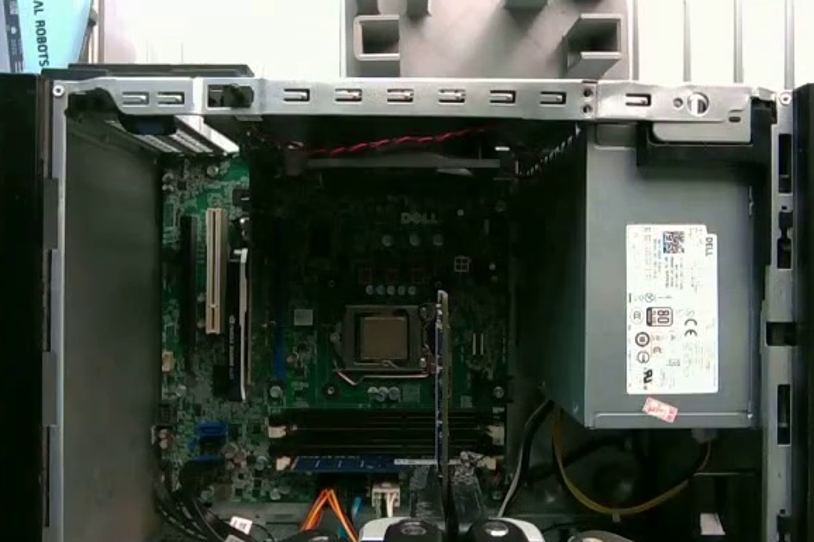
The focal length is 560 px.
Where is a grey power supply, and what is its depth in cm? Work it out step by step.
Position in the image: (664, 294)
Opposite edges: (643, 165), (643, 427)
Apparent span = 427 − 165 = 262 px
Actual span ≈ 12.0 cm
Distance = focal length × actual span ÷ apparent span = 560 × 12.0 ÷ 262 = 25.6 cm
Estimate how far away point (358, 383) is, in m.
0.39
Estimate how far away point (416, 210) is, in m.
0.40
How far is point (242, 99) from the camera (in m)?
0.23
